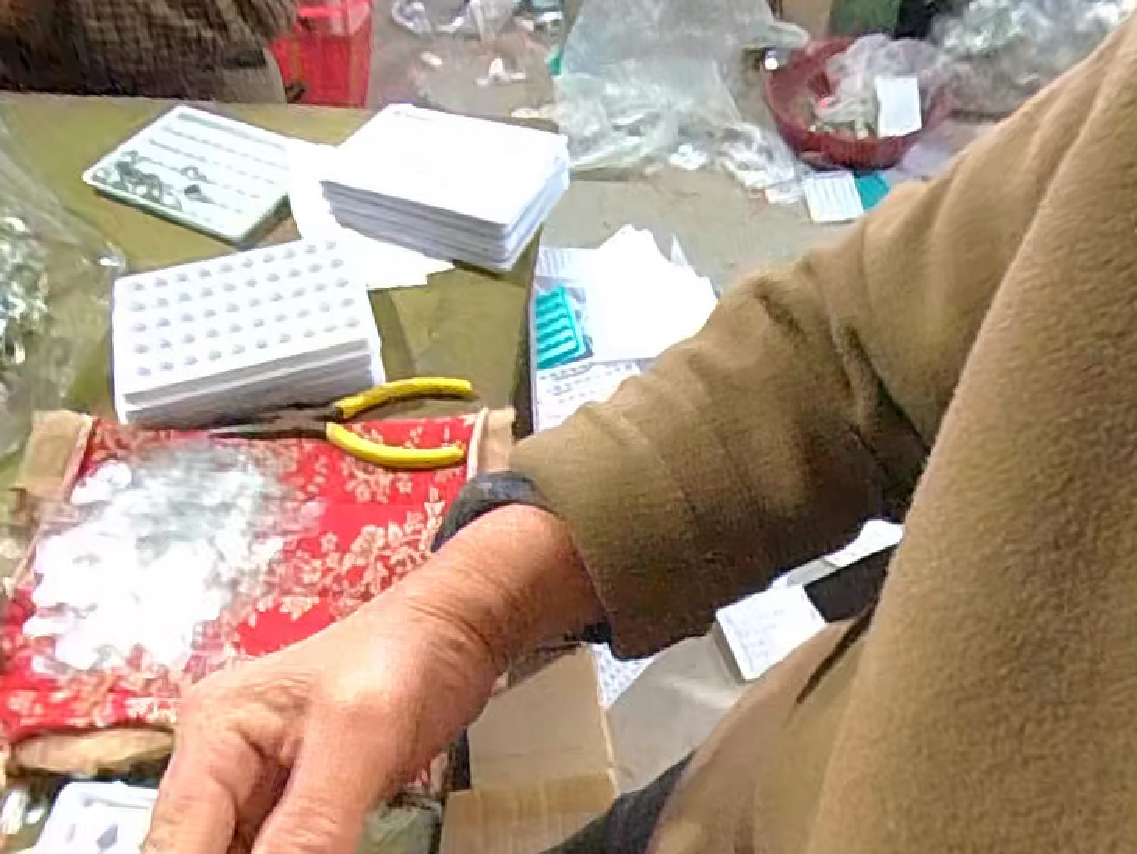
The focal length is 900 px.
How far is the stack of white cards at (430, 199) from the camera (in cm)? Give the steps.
Endpoints: (328, 157), (553, 208)
Actual span ≈ 14.4 cm
Span in the image = √((553 - 328)² + (208 - 157)²) = 231 px
Distance from the camera = focal length × actual span / span in the image = 900 × 14.4 / 231 = 56.1 cm
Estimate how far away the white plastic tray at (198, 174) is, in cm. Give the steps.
Endpoints: (121, 142), (285, 202)
Actual span ≈ 11.4 cm
Span in the image = √((285 - 121)² + (202 - 142)²) = 175 px
Distance from the camera = focal length × actual span / span in the image = 900 × 11.4 / 175 = 58.6 cm
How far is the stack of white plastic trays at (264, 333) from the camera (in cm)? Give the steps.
Endpoints: (112, 360), (374, 314)
Actual span ≈ 13.9 cm
Span in the image = √((374 - 112)² + (360 - 314)²) = 266 px
Distance from the camera = focal length × actual span / span in the image = 900 × 13.9 / 266 = 47.0 cm
